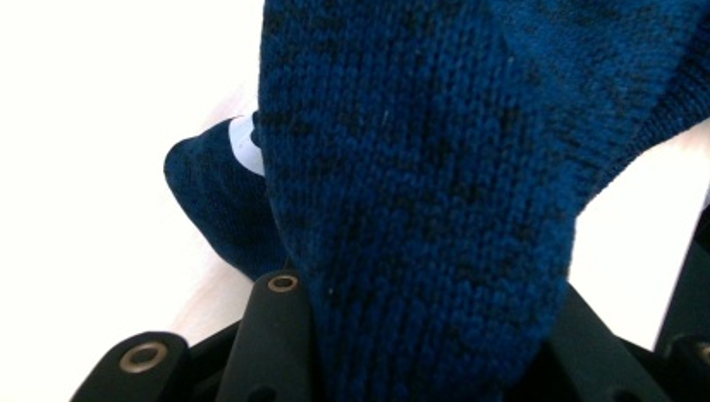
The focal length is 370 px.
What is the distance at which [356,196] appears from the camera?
6.4 cm

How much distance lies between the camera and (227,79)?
246 mm

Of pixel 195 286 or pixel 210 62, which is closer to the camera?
pixel 195 286

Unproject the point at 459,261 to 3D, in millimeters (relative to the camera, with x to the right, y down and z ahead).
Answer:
(17, 10, 59)

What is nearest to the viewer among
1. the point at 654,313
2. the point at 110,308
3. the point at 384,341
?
the point at 384,341

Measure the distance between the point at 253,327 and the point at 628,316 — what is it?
26.9 centimetres

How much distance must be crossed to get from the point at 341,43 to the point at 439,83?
1.9cm

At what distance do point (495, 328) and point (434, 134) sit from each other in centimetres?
3.2

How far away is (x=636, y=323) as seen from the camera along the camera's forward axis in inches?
9.52

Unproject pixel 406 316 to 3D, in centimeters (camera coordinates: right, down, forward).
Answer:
(0.8, 1.9, 6.0)

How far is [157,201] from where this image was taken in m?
0.23

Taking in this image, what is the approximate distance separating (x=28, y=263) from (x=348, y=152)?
0.793 ft

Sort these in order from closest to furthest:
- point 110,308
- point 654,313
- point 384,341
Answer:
1. point 384,341
2. point 110,308
3. point 654,313

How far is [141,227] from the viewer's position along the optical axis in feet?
0.73

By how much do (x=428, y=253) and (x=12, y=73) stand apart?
0.30 meters

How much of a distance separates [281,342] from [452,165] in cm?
4.2

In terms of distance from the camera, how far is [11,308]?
0.21 metres

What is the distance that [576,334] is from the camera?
2.48 inches

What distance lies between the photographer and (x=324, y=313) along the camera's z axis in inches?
2.58

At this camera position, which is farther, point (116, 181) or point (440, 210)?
point (116, 181)

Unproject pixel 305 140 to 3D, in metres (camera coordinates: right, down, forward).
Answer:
(-0.009, -0.011, 0.068)

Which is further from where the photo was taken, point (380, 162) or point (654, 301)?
point (654, 301)

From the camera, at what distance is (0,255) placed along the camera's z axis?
0.700 feet
